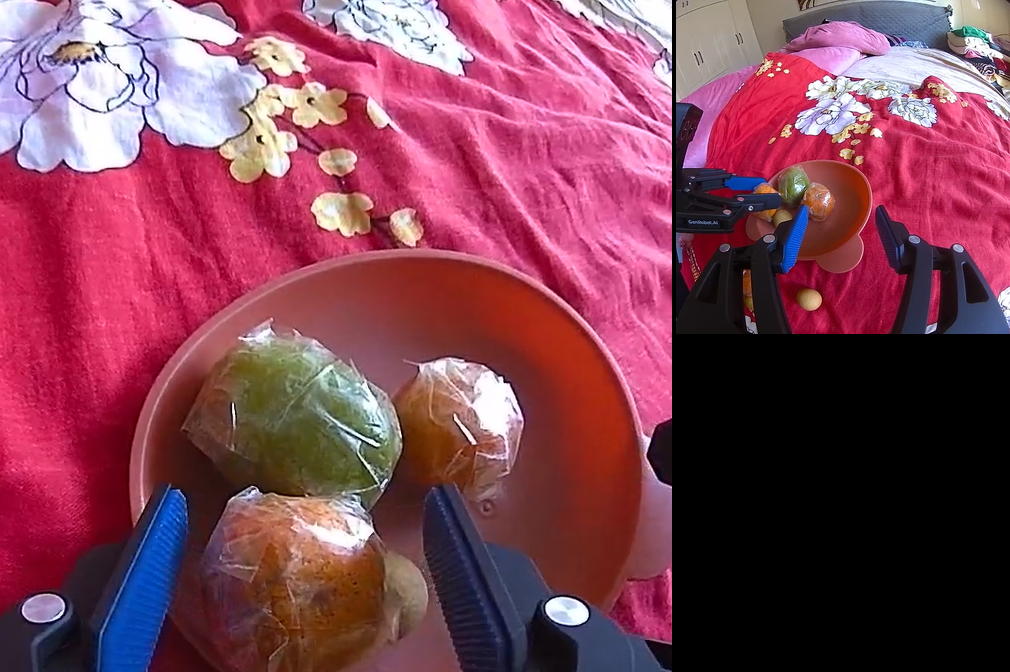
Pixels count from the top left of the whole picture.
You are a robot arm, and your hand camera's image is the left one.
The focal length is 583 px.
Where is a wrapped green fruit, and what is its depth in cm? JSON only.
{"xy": [294, 418], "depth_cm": 13.6}
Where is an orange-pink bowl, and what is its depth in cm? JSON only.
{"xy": [567, 361], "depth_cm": 18.4}
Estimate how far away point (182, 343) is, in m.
0.15
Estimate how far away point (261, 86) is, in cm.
22.2
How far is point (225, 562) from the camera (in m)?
0.11
